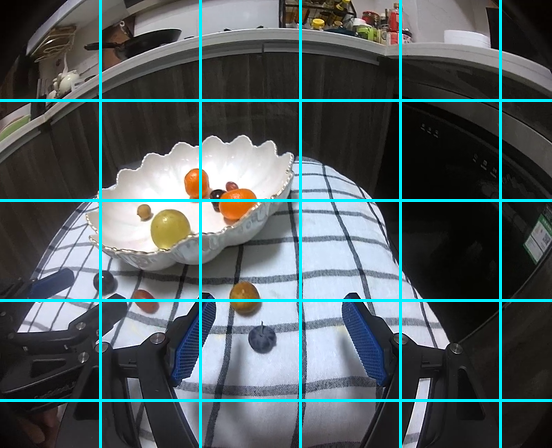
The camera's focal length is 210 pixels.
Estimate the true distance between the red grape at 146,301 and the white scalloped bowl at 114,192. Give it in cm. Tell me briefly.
Roughly 19.8 centimetres.
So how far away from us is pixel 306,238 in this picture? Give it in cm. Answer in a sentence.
It's roughly 24.2 centimetres from the lens.
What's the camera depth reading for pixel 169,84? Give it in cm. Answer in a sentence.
I'd say 45.4 centimetres.
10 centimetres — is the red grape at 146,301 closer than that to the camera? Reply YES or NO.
NO
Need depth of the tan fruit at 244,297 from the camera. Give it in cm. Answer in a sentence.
It's roughly 16.5 centimetres from the lens.
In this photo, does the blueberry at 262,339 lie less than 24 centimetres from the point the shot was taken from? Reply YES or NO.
YES
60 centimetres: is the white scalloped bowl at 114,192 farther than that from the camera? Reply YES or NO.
NO
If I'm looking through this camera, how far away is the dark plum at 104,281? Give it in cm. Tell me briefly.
Somewhere near 17.5 centimetres.
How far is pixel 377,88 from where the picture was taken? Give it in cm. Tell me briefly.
Close to 49.7 centimetres.
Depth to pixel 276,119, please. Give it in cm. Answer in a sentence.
The camera is 57.7 centimetres from pixel 276,119.
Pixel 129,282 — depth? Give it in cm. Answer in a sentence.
I'd estimate 19.6 centimetres.
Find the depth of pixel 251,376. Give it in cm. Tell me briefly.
13.3 centimetres.
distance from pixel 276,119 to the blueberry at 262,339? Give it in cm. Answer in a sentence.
That's roughly 61.4 centimetres.
